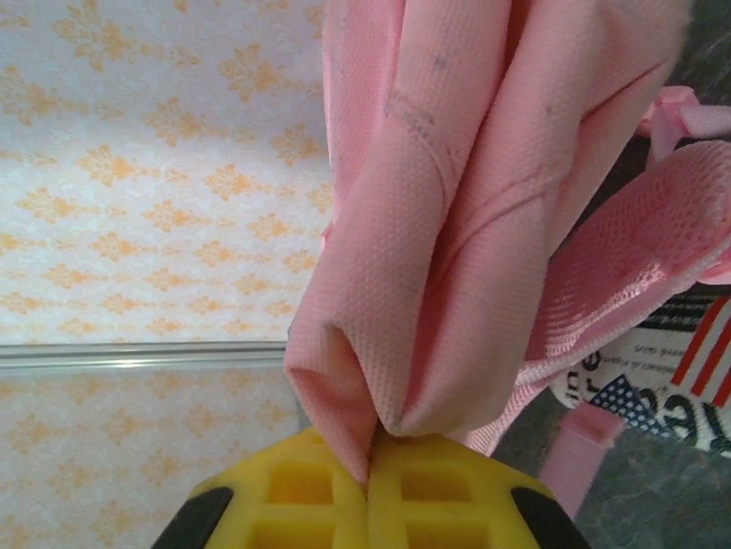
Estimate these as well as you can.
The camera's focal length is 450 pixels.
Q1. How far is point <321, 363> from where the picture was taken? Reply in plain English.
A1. 2.4 in, roughly.

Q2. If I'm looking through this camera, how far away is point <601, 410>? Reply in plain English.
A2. Estimated at 8.0 in.

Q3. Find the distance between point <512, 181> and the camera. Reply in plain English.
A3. 2.7 in, roughly.

